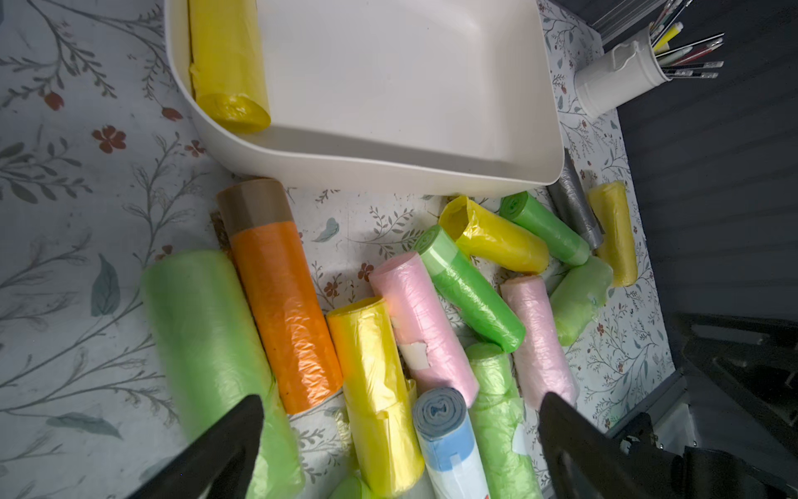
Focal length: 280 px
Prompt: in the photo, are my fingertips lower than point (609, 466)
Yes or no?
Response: No.

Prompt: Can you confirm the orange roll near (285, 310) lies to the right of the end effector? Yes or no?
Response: No.

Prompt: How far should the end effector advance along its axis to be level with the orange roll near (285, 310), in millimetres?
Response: 85mm.

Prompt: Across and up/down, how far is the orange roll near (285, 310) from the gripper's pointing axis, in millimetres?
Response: Left 74mm; down 29mm.

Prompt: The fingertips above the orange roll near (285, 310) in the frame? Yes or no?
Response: No.

